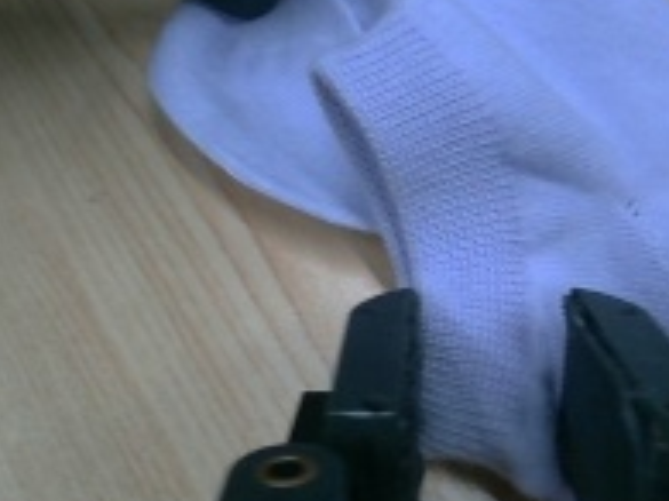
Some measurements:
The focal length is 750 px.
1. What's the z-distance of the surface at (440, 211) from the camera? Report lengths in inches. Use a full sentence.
The camera's distance to the surface at (440, 211) comes out to 3.8 inches.
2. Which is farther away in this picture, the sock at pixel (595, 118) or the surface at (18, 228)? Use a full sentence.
Between the sock at pixel (595, 118) and the surface at (18, 228), the greater distance from the camera belongs to the surface at (18, 228).
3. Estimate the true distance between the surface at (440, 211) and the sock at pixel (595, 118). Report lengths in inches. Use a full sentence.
The actual distance between the surface at (440, 211) and the sock at pixel (595, 118) is close to 1.1 inches.
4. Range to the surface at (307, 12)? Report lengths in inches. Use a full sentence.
From the lens, the surface at (307, 12) is about 5.7 inches away.
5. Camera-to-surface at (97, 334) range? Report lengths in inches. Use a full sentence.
The distance between the lens and the surface at (97, 334) is 4.9 inches.
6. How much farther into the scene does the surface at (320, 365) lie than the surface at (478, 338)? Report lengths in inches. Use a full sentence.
Relative to the camera, the surface at (320, 365) is deeper than the surface at (478, 338) by 1.1 inches.
